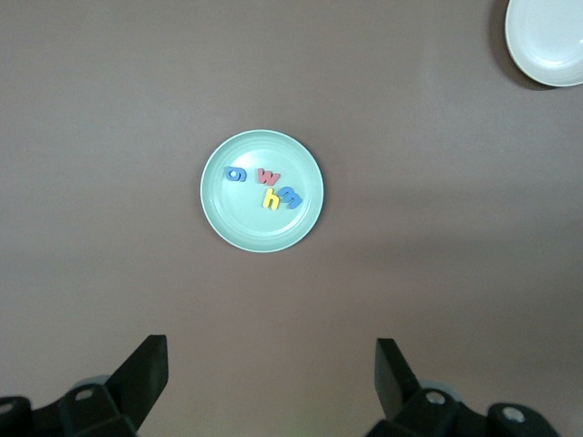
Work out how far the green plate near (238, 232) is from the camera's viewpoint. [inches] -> I'd estimate 23.6 inches.
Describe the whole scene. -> A pale green plate with a few colorful letter shapes on it sits on a plain grayish-brown surface. Part of a white dish is visible in the top right corner. Two black gripper fingers reach in from the bottom corners.
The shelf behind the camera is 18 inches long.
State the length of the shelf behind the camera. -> 18 inches
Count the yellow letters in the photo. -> There is one yellow letter.
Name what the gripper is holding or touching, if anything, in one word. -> Nothing
